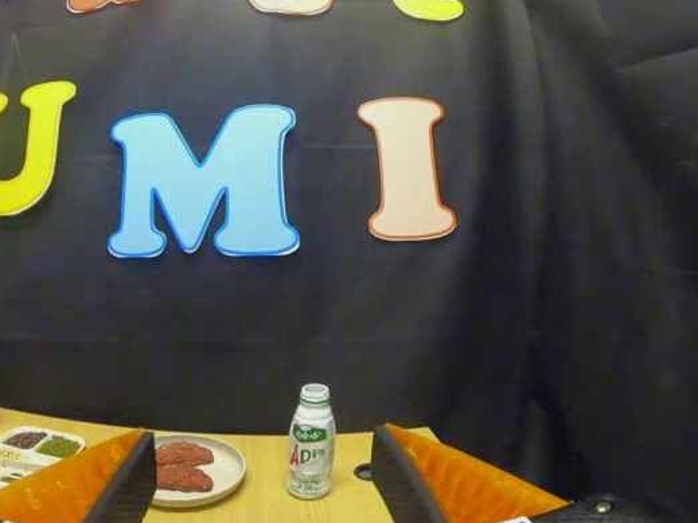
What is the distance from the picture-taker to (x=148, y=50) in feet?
2.34

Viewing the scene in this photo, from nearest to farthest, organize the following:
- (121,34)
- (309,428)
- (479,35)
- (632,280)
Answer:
(309,428) < (632,280) < (121,34) < (479,35)

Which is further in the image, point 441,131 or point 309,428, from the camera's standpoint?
point 441,131

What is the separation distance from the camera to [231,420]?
2.507 ft

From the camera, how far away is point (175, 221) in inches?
28.96

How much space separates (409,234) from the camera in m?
0.80

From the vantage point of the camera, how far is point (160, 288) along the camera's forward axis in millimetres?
737

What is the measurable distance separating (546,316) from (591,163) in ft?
1.19

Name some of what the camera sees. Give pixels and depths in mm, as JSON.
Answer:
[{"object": "compartment tray", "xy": [27, 441], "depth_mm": 543}, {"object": "small bottle", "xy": [311, 443], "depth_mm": 521}]

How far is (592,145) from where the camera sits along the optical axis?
28.16 inches

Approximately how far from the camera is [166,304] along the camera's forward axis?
2.426ft

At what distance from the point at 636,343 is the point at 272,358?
65.1cm

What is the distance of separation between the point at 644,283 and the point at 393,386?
509mm

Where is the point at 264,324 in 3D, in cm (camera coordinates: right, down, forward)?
(-14.9, 13.0, 76.7)

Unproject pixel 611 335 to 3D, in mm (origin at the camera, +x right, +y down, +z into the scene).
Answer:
(476, 146, 677)

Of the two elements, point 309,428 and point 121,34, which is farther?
point 121,34

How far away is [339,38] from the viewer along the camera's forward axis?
0.78 m

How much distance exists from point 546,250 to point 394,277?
340 millimetres
